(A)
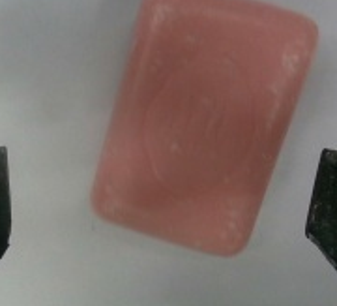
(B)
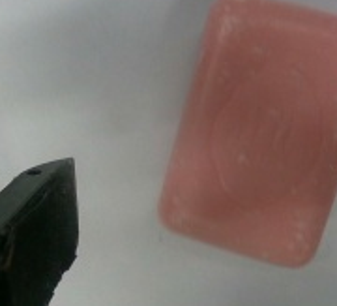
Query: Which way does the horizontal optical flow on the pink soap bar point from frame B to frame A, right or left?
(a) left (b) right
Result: (a) left
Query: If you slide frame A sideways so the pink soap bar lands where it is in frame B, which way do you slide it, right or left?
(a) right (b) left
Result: (a) right
